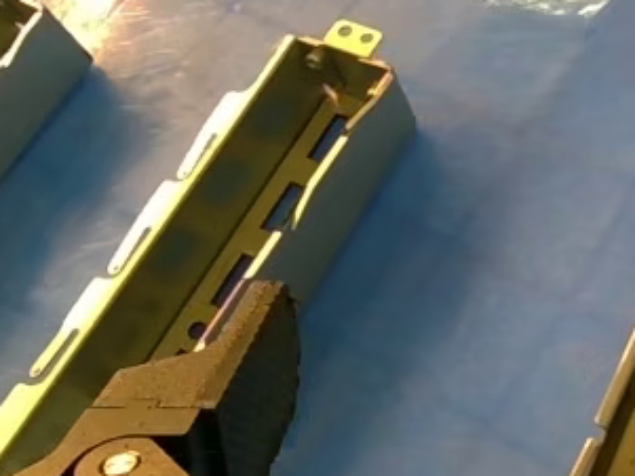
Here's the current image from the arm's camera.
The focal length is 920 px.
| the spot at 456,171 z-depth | 26 cm |
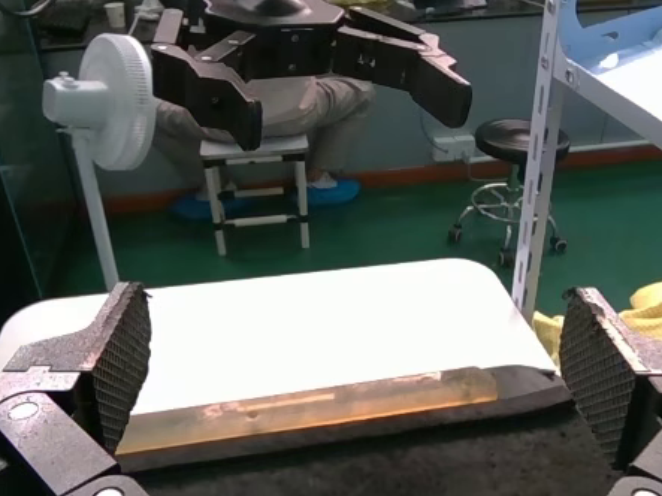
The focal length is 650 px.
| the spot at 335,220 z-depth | 259 cm |
